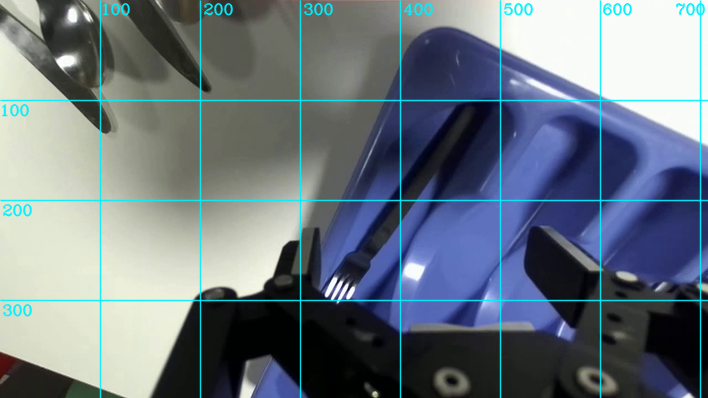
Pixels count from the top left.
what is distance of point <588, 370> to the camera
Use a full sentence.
The scene depth at point <588, 370> is 0.071 metres.
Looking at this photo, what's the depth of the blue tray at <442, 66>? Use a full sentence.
By my estimate, the blue tray at <442, 66> is 0.191 metres from the camera.
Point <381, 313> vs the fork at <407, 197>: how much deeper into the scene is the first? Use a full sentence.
Along the optical axis, point <381, 313> is offset behind the fork at <407, 197> by 0.040 metres.
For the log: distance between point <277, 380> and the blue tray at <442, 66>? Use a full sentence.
Taking depth into account, point <277, 380> and the blue tray at <442, 66> are 0.265 metres apart.
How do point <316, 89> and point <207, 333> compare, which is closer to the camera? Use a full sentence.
In the comparison between point <316, 89> and point <207, 333>, the closer to the camera is point <207, 333>.
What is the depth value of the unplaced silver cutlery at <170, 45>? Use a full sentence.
The scene depth at the unplaced silver cutlery at <170, 45> is 0.241 metres.
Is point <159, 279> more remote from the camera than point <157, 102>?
yes
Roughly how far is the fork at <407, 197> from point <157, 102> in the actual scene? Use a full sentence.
The distance from the fork at <407, 197> to point <157, 102> is 0.184 metres.
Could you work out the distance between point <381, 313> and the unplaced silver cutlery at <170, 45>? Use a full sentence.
The distance separating point <381, 313> and the unplaced silver cutlery at <170, 45> is roughly 0.245 metres.
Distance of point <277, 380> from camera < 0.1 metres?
no
